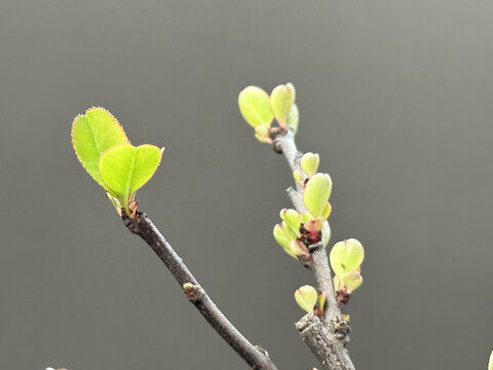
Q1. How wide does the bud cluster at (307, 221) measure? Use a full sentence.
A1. The bud cluster at (307, 221) has a width of 0.011m.

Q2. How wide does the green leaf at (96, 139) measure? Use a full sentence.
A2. The green leaf at (96, 139) has a width of 0.010m.

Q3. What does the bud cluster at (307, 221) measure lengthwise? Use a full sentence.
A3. The estimated length of the bud cluster at (307, 221) is 0.019m.

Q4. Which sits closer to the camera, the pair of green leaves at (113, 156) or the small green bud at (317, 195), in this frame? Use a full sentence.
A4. The pair of green leaves at (113, 156) and the small green bud at (317, 195) differ in depth, and the closer of them is the pair of green leaves.

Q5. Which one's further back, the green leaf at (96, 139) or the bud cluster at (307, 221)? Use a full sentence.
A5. Comparing the bud cluster at (307, 221) and the green leaf at (96, 139), the more distant object is the bud cluster.

